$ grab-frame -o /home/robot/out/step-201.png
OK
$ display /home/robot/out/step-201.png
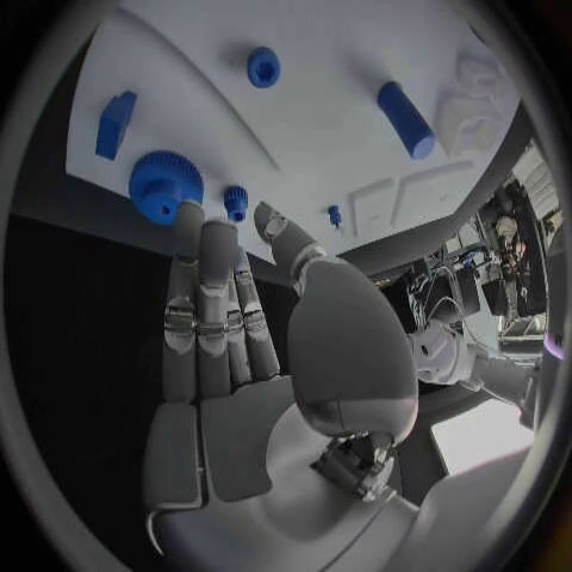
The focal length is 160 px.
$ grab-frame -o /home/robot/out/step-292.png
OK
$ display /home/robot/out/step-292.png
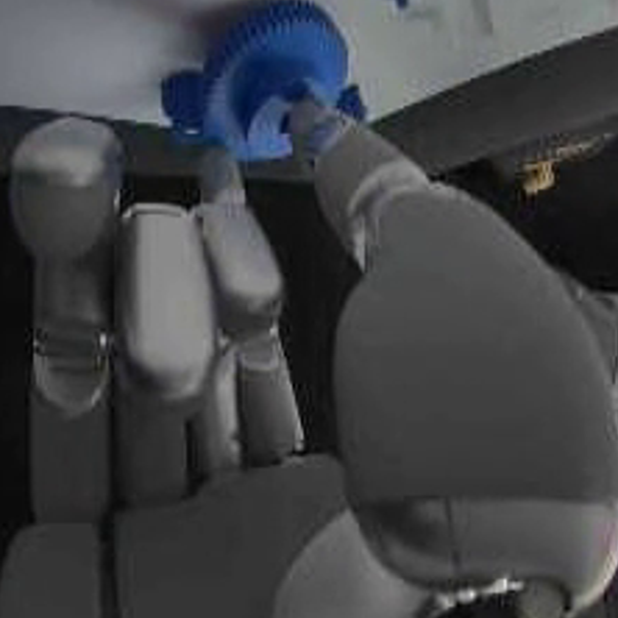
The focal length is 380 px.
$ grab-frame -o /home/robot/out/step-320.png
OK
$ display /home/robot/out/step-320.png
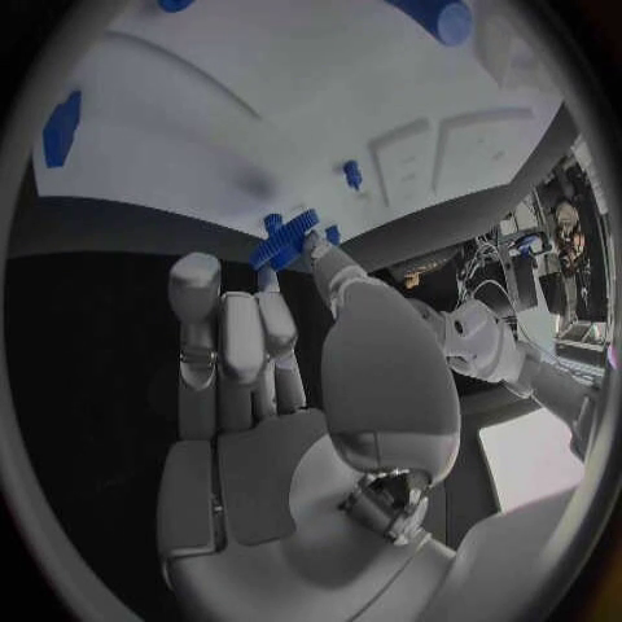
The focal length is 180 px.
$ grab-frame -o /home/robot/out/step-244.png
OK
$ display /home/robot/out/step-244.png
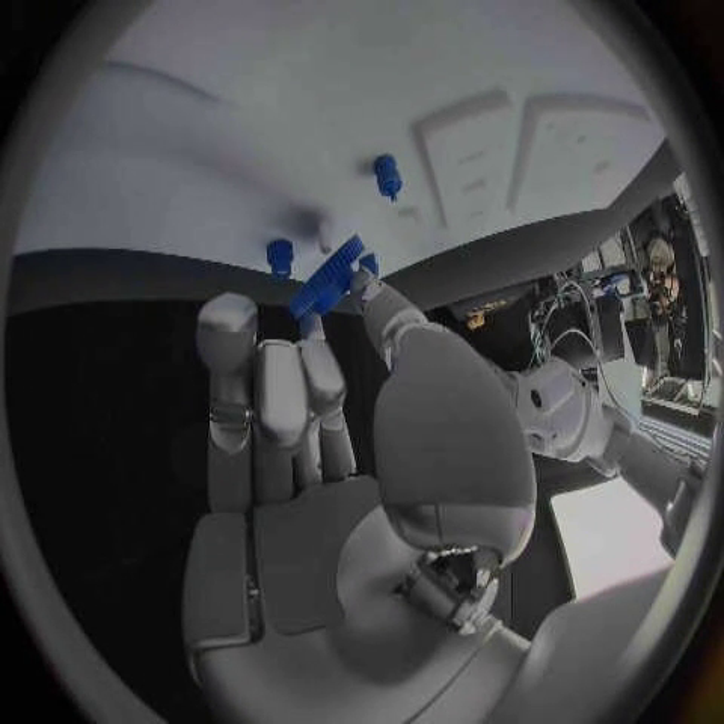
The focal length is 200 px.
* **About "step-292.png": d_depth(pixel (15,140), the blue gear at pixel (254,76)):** 27 mm
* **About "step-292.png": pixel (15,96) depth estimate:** 110 mm
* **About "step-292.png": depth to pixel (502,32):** 149 mm
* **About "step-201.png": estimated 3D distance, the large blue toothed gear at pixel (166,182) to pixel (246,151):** 59 mm
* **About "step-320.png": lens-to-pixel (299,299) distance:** 908 mm
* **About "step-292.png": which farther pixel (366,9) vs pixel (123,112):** pixel (123,112)
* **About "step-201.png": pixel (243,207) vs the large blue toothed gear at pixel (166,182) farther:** pixel (243,207)
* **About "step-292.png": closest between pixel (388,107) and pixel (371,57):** pixel (371,57)
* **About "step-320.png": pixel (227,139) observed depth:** 86 mm
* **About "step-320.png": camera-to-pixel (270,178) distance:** 132 mm
